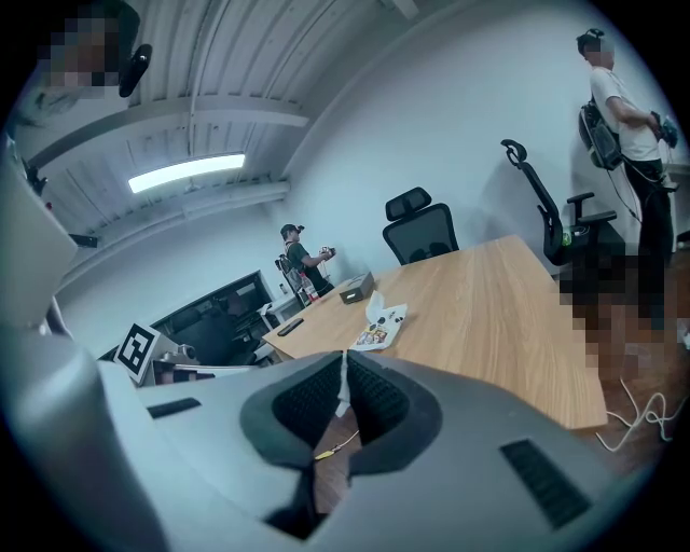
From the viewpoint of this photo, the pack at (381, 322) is 0.40 m away.
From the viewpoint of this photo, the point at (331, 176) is 1.91 m away.
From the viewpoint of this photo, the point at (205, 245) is 2.23 m away.
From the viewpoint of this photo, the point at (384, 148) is 1.36 m away.
